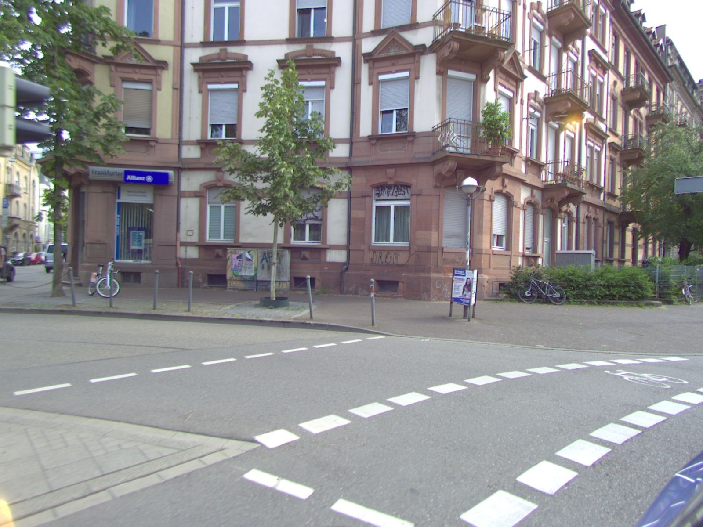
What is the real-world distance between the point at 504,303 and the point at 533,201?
654 cm

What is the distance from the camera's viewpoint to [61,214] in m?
12.7

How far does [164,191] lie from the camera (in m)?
16.2

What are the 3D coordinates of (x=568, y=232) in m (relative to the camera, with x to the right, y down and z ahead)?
(10.69, -1.45, 21.78)

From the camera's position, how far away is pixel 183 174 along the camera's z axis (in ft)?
53.9

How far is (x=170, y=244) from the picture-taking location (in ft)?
53.4

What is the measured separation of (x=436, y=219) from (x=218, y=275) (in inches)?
325

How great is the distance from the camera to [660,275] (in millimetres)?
17892

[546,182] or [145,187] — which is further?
[546,182]

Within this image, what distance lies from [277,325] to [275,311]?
46.1 inches

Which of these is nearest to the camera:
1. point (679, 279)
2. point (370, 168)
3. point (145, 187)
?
point (370, 168)

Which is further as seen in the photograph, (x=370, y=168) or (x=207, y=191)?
(x=207, y=191)

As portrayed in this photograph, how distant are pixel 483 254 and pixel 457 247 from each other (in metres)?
1.10

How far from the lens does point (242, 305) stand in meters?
11.9

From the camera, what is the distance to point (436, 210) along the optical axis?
14561mm

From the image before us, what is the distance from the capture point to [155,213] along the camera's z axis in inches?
636

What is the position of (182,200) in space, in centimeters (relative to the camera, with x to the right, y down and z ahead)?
(-644, -233, 1645)

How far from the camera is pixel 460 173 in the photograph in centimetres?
1479

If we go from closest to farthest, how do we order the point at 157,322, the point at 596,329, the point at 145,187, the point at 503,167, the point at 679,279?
the point at 157,322 → the point at 596,329 → the point at 503,167 → the point at 145,187 → the point at 679,279

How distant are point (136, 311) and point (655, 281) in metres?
17.3

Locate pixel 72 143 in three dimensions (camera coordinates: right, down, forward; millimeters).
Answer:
(-8623, -3553, 13192)

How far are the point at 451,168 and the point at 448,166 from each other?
0.14m
